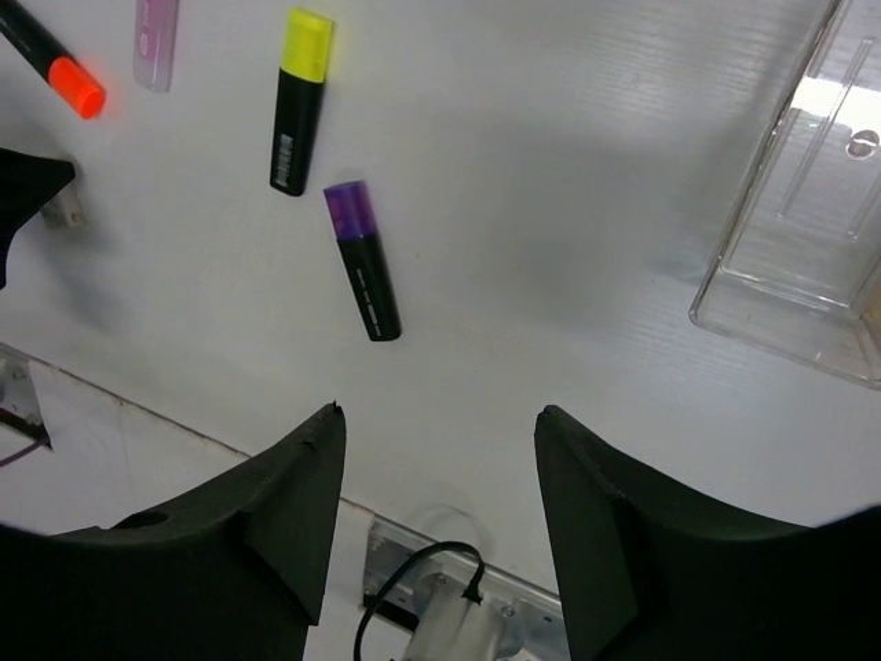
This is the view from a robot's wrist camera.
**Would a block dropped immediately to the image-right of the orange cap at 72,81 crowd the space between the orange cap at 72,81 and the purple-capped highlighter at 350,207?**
yes

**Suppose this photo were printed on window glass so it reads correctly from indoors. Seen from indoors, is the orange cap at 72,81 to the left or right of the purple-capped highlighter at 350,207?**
left

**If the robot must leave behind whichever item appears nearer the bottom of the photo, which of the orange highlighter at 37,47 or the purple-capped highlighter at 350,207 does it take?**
the orange highlighter

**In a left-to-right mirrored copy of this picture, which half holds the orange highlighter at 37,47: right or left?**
right

